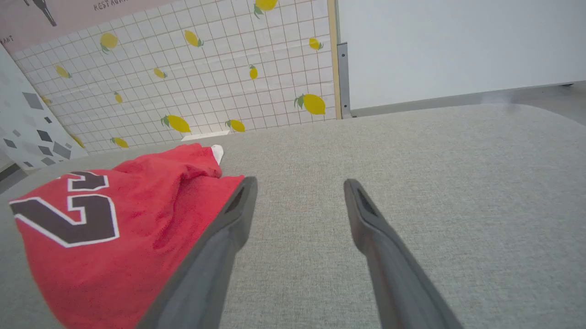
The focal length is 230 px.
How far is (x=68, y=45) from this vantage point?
79.5 cm

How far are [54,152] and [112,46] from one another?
758 millimetres

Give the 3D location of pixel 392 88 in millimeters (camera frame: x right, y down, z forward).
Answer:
(440, -336, 1008)

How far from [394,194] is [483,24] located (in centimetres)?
104.6

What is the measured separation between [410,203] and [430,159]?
0.08 m

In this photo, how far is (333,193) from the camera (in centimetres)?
24.1

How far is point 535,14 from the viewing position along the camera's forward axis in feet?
2.62

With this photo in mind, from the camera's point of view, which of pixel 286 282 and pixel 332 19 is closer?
pixel 286 282

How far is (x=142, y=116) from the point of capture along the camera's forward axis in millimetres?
960

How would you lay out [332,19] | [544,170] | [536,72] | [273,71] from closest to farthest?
[544,170]
[332,19]
[273,71]
[536,72]

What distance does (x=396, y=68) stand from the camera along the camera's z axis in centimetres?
95.6

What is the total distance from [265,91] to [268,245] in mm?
754

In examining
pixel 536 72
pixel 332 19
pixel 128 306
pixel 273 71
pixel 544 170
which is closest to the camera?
pixel 128 306

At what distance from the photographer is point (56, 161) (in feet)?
3.73

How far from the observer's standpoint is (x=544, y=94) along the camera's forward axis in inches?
38.15

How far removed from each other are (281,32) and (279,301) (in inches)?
31.06

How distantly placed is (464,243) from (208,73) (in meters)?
0.90

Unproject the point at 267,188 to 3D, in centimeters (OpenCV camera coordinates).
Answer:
(-3.1, 2.9, 26.4)

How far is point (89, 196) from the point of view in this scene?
0.18 metres

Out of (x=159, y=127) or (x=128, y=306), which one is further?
(x=159, y=127)

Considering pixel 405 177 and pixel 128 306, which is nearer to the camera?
pixel 128 306

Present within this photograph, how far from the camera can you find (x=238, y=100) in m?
0.89

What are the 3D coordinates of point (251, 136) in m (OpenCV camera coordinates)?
(-0.074, -0.049, 0.399)
